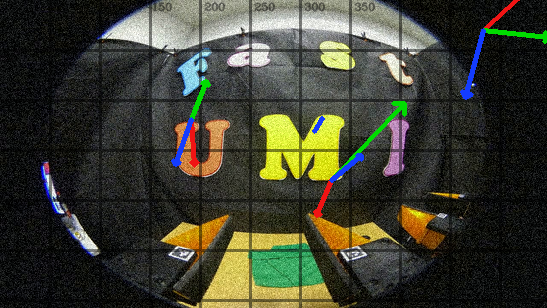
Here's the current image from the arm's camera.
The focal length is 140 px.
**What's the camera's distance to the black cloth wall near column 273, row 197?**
20.4 inches

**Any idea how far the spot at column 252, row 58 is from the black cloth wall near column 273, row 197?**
26.4 inches

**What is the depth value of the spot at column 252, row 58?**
17.5 inches

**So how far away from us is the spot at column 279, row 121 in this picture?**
19.2 inches

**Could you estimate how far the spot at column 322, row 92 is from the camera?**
18.3 inches

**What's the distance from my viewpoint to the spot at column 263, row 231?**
21.3 inches

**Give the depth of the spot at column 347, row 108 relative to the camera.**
18.6 inches

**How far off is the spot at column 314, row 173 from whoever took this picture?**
19.7 inches

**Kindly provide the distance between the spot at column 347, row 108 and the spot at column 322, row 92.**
4.9 inches

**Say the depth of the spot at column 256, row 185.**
20.4 inches

